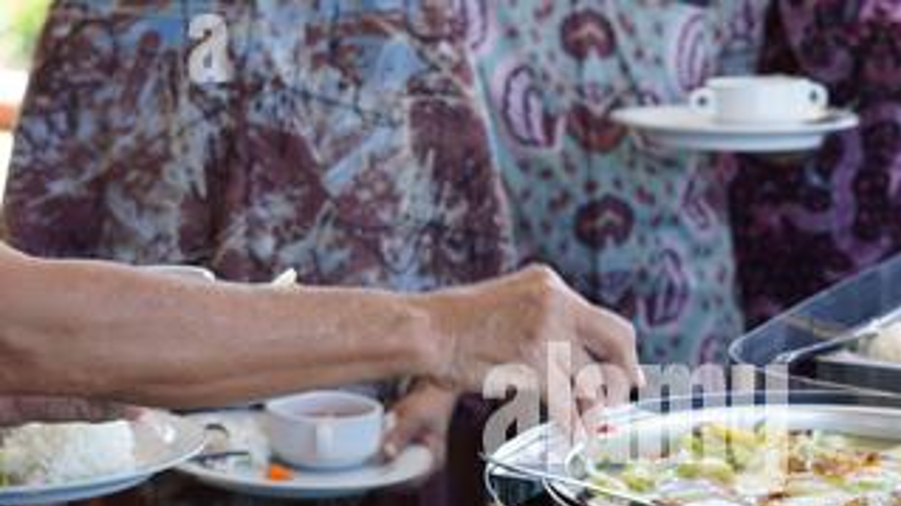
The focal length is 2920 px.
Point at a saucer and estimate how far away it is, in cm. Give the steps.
Location: (730, 131)
Opposite edges: (611, 117), (854, 125)
Size in the image = sqrt((854 - 611)**2 + (125 - 117)**2) = 243 px
Actual size ~ 23.5 cm
Depth = focal length * actual size / size in the image = 2920 * 23.5 / 243 = 282.4 cm
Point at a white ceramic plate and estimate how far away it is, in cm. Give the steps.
Location: (303, 479)
Opposite edges: (185, 465), (430, 473)
Size in the image = sqrt((430 - 185)**2 + (473 - 465)**2) = 245 px
Actual size ~ 21.0 cm
Depth = focal length * actual size / size in the image = 2920 * 21.0 / 245 = 250.3 cm
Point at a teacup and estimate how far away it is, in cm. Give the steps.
Location: (761, 100)
Opposite edges: (690, 100), (828, 100)
Size in the image = 828 - 690 = 138 px
Actual size ~ 13.6 cm
Depth = focal length * actual size / size in the image = 2920 * 13.6 / 138 = 287.8 cm
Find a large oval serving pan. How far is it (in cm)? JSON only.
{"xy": [837, 422], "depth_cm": 201.2}
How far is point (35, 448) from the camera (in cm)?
222.3
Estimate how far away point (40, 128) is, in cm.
263.8
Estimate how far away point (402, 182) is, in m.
2.709
